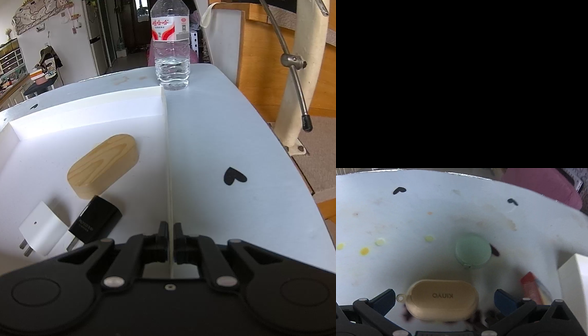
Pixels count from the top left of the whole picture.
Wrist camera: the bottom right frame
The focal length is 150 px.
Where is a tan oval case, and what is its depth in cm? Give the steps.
Pixel: (442, 299)
Opposite edges: (436, 321), (438, 279)
Size in the image = √((438 − 436)² + (321 − 279)²) = 42 px
Actual size ≈ 4.1 cm
Distance from the camera = focal length × actual size / size in the image = 150 × 4.1 / 42 = 14.6 cm
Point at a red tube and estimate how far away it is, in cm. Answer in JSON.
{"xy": [532, 290], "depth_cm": 14.5}
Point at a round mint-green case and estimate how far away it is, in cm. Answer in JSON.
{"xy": [473, 253], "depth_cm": 19.7}
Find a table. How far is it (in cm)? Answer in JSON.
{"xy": [384, 213], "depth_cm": 24.6}
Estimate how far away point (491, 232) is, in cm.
24.2
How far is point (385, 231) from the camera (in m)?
0.223
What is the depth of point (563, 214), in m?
0.324
